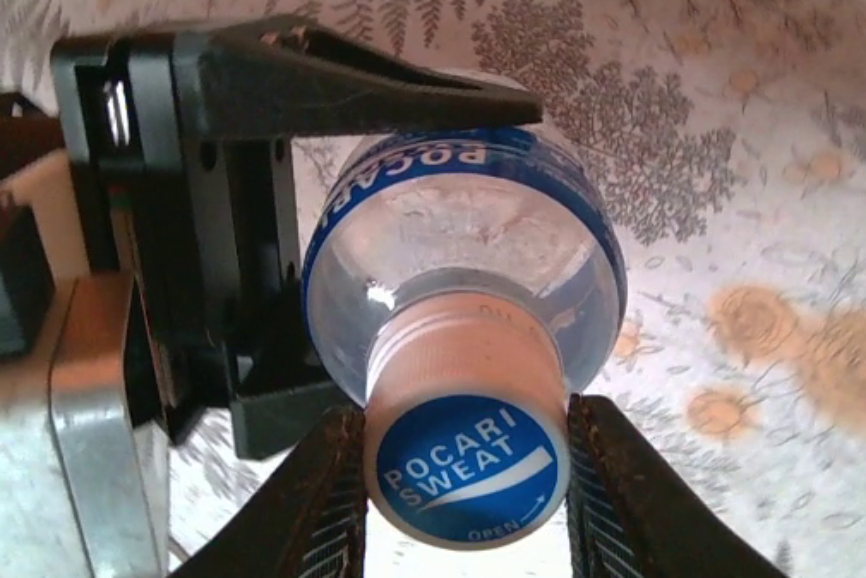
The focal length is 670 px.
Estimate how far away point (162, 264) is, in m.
0.15
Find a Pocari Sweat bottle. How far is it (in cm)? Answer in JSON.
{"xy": [465, 275], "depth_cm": 11.4}
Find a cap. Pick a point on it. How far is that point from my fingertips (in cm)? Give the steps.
Where the fingertips would meet: at (464, 435), depth ≈ 9.6 cm
Cap: at (465, 453), depth ≈ 9.1 cm
Forward = object depth - fingertip depth = 9.1 - 9.6 = -0.5 cm
Right of the fingertips ≈ 0.0 cm
Down from the fingertips ≈ 0.1 cm
Straight-line distance = √(forward² + right² + down²) = √((-0.5)² + 0.0² + 0.1²) = 0.5 cm
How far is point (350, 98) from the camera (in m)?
0.14
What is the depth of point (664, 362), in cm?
27.6
